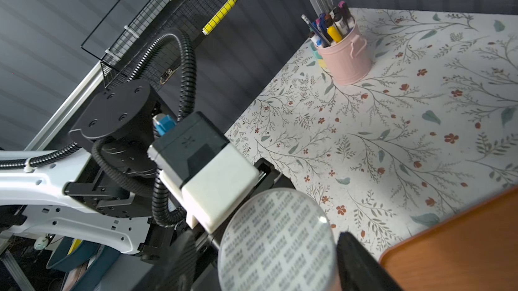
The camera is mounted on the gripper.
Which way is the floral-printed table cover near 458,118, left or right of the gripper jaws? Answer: The answer is right.
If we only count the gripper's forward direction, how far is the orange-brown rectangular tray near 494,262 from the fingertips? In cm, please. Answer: Approximately 8.7 centimeters.
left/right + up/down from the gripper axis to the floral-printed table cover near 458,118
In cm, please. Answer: It's 29.8 centimeters right and 5.2 centimeters down.
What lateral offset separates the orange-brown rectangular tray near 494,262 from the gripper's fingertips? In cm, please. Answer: 25.3 centimeters right.
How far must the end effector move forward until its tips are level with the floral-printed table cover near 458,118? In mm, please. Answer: Estimated 241 millimeters.
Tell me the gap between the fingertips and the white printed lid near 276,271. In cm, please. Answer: The gap is 1.5 centimeters.
